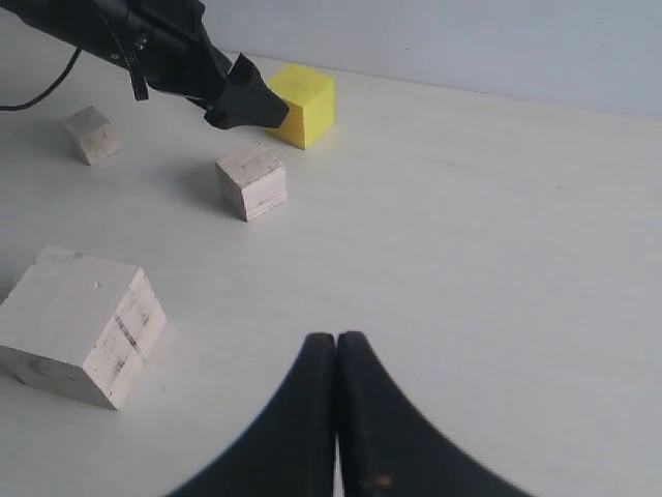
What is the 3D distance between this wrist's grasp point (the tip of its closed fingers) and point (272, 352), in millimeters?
312

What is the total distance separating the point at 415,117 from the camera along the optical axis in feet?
2.012

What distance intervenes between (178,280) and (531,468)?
32.3cm

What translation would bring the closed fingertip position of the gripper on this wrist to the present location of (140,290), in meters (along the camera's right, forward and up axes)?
(-0.143, 0.264, -0.013)

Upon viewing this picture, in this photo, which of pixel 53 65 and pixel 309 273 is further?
pixel 53 65

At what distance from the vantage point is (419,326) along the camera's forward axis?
1.426 ft

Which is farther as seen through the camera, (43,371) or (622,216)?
(622,216)

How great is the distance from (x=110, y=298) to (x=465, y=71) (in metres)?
0.482

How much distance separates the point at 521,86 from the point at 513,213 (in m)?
0.195

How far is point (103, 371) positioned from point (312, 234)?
8.69 inches

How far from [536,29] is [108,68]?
20.98 inches

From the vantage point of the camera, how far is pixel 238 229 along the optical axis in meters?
0.505

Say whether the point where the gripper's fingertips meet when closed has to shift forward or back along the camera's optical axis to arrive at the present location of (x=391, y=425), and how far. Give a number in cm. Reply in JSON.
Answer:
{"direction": "back", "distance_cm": 4.2}

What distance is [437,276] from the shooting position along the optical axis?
467mm

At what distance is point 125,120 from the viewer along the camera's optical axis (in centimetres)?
61.4

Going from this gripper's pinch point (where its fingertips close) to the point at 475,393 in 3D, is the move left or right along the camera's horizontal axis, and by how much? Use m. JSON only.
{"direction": "right", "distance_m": 0.112}

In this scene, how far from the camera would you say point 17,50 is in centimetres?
70.9

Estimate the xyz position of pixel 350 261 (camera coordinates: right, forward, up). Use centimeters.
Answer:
(2.0, 47.8, -3.1)

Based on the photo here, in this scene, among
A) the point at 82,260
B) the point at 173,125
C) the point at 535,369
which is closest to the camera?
the point at 82,260

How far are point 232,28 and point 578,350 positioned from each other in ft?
1.834

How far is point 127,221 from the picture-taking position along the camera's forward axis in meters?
0.514

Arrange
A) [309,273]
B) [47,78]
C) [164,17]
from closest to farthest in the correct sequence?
[164,17] < [309,273] < [47,78]

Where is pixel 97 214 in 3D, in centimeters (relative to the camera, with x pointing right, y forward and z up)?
(-23.4, 51.9, 1.4)

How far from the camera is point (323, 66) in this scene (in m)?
0.683

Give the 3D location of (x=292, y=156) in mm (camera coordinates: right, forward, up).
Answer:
(-41, 571, 80)

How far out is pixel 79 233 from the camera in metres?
0.503

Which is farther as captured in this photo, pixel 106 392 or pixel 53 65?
pixel 53 65
